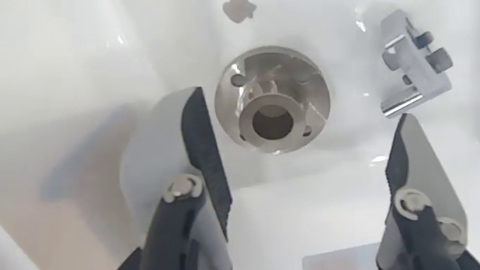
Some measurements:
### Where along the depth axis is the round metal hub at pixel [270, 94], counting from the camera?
About 0.139m.

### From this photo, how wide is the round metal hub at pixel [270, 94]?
About 0.049m.

